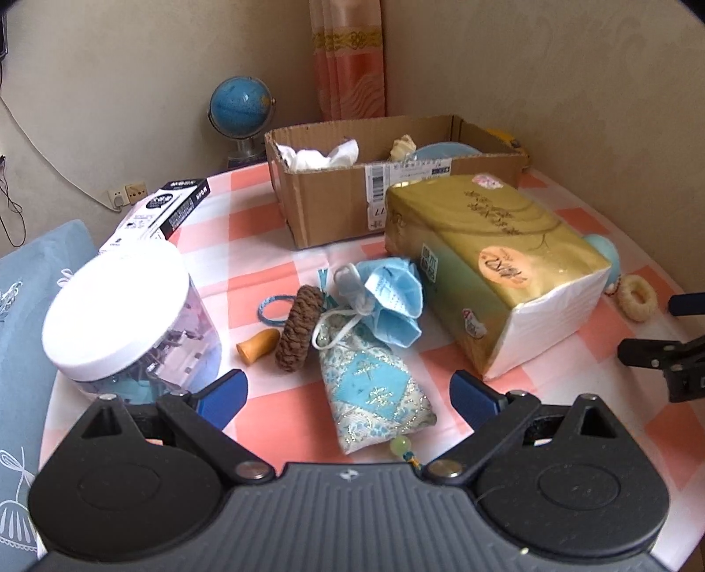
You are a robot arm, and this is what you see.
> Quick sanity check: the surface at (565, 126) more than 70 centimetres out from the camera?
no
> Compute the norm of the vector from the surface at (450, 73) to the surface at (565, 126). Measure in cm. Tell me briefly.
Around 28.6 centimetres, point to point.
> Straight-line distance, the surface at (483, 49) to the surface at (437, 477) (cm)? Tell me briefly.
The distance is about 58.2 centimetres.
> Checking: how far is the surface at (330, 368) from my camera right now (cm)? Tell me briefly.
Somewhere near 15.5 centimetres.
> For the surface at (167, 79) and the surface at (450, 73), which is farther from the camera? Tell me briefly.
The surface at (167, 79), by depth.
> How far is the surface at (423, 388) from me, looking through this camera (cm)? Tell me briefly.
Its depth is about 16.8 centimetres.
